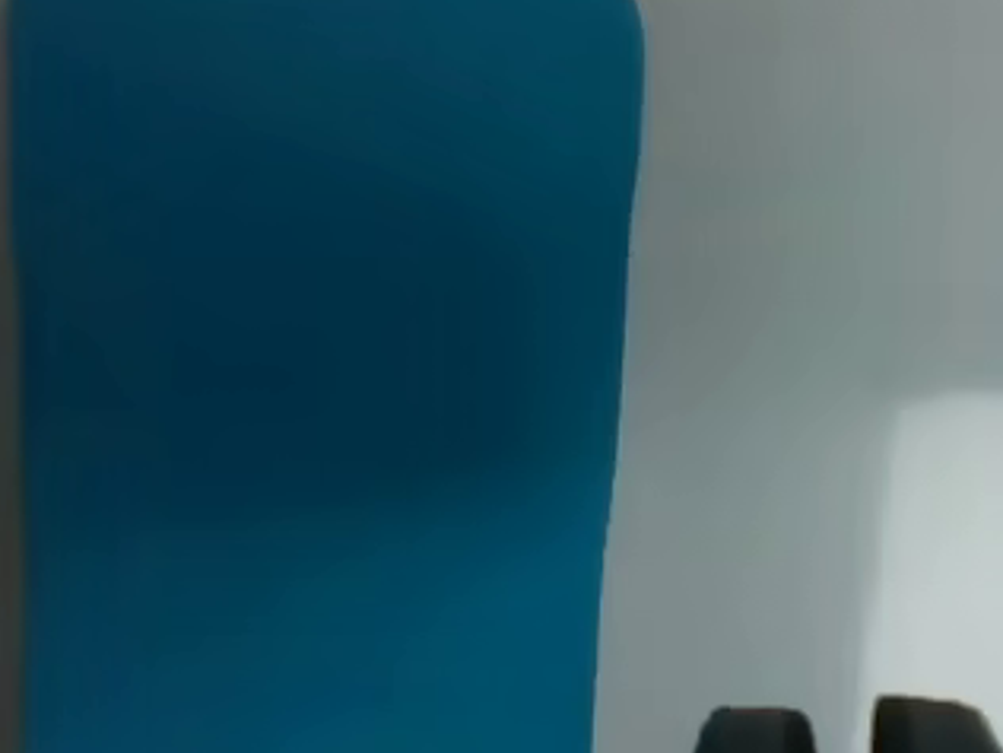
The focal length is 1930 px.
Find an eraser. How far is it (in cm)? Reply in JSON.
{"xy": [306, 509], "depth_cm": 17.5}
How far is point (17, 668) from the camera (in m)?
0.191
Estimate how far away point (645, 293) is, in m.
0.198
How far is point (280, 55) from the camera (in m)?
0.167
